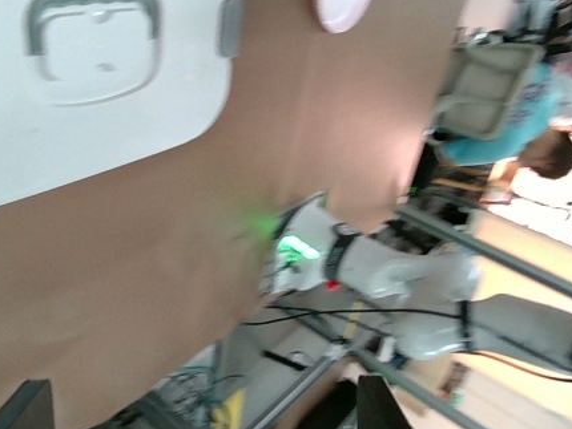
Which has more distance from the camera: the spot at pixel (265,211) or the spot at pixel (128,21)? the spot at pixel (265,211)
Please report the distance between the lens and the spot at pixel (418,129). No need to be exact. ~1.6 metres
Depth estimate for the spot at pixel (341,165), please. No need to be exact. ~1.3 metres
